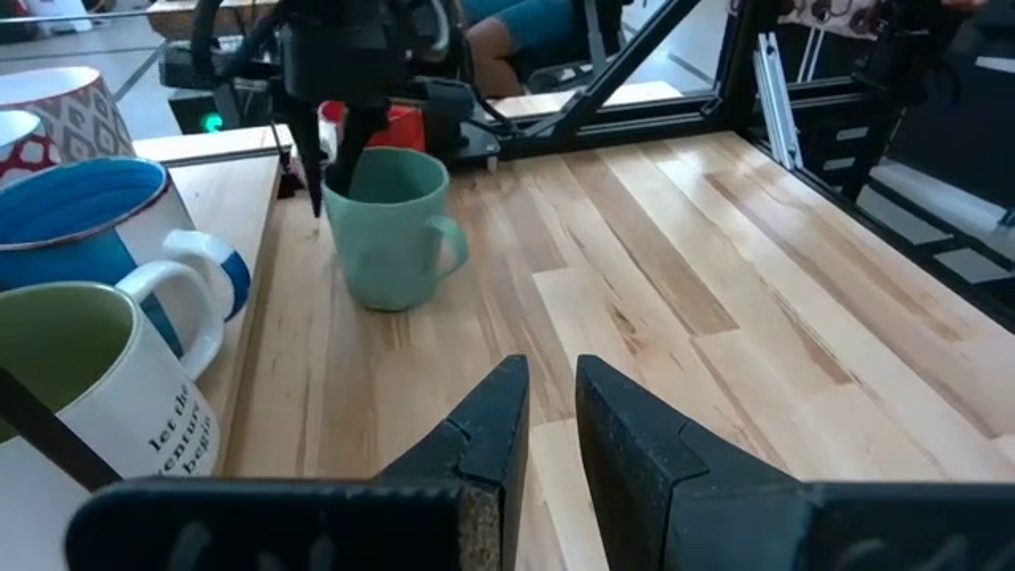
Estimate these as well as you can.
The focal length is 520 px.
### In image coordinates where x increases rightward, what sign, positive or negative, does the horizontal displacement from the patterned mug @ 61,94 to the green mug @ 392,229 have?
positive

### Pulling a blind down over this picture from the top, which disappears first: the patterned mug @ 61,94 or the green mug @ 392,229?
the patterned mug

